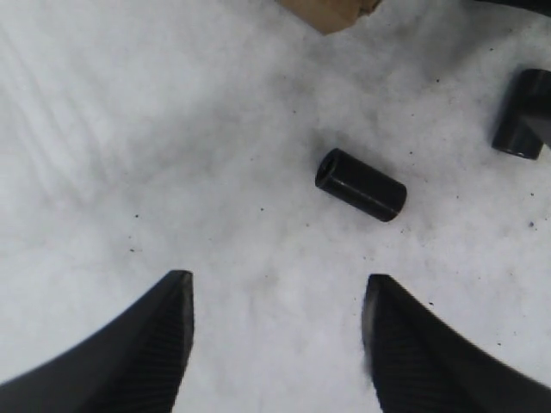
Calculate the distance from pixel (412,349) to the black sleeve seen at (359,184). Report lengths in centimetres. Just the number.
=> 8.2
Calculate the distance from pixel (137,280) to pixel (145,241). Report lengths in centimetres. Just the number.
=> 1.8
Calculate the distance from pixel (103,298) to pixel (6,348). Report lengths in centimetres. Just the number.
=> 4.5
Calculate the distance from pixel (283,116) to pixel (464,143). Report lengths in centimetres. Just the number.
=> 7.7
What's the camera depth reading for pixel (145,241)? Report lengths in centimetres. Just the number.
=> 17.1
